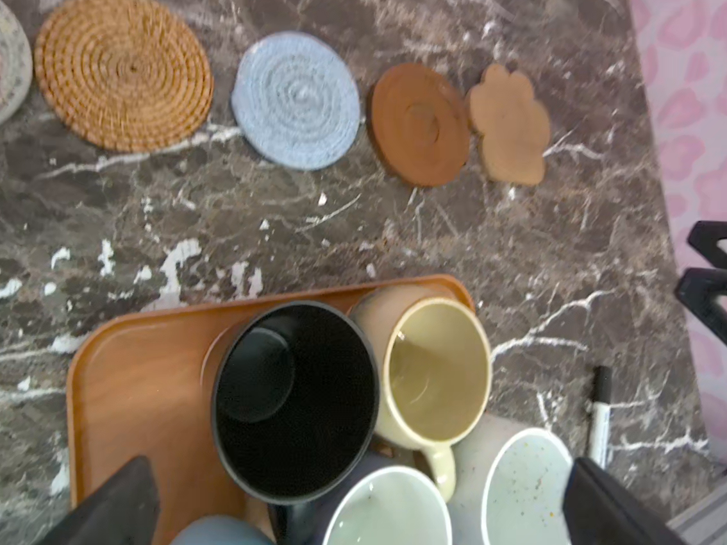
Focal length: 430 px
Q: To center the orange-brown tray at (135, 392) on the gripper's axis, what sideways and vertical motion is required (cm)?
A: 13 to the left, 11 down
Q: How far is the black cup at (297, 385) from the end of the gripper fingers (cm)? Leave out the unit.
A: 22
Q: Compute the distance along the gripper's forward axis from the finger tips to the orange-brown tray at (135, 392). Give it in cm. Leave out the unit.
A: 14
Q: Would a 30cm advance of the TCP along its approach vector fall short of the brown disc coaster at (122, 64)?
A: no
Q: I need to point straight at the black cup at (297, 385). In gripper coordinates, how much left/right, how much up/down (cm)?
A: 4 to the left, 14 down
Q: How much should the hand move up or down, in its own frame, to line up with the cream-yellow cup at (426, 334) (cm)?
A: 12 down
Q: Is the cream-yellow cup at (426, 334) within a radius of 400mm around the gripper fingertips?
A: yes
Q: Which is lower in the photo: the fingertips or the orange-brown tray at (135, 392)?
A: the fingertips
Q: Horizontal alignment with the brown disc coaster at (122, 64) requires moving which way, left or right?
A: left
